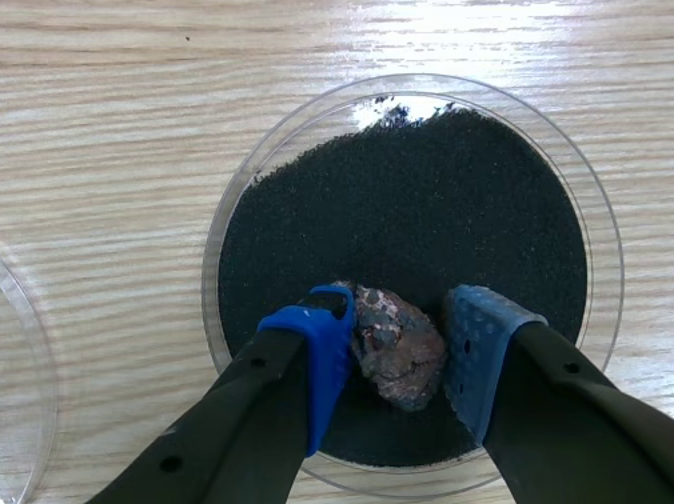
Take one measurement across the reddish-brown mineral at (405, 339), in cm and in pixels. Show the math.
True span ≈ 2.4 cm
Edges: (354, 351), (438, 333)
Apparent span = √((438 − 354)² + (351 − 333)²) = 86 px
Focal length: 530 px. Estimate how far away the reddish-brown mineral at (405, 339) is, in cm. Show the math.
Depth = focal length × true span ÷ apparent span = 530 × 2.4 ÷ 86 = 14.8 cm
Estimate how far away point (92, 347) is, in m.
0.12
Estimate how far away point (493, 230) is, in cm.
12.6
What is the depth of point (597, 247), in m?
0.13
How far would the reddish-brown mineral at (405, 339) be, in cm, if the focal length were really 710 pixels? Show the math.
Depth = focal length × true span ÷ apparent span = 710 × 2.4 ÷ 86 = 19.8 cm
